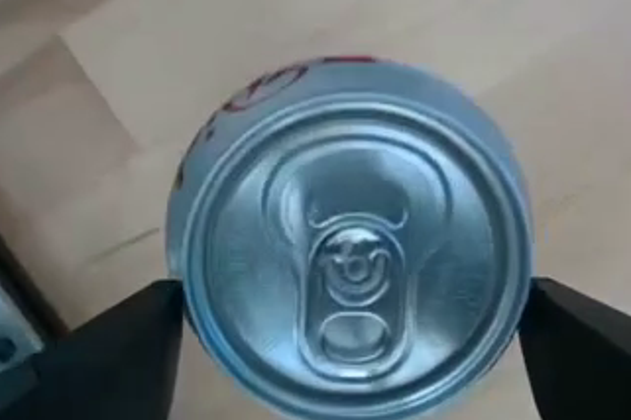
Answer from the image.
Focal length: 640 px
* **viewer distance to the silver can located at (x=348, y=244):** 96 millimetres
